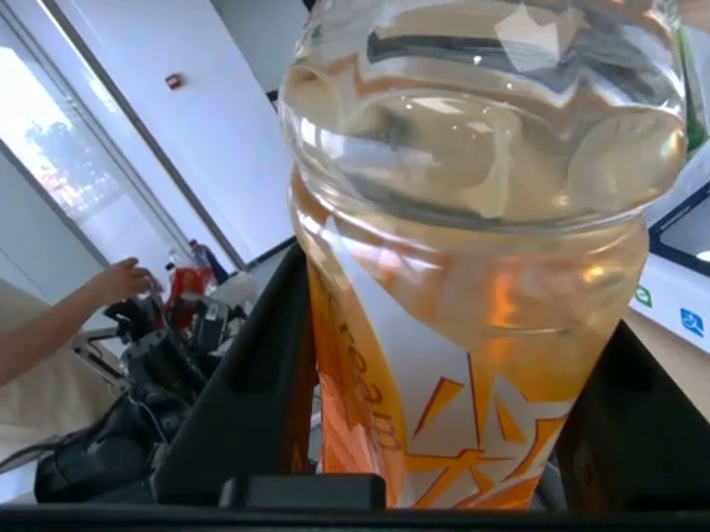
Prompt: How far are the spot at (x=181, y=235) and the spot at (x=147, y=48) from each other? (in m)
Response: 1.44

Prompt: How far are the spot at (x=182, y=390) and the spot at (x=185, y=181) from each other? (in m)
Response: 3.58

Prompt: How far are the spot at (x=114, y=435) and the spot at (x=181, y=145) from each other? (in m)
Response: 3.59

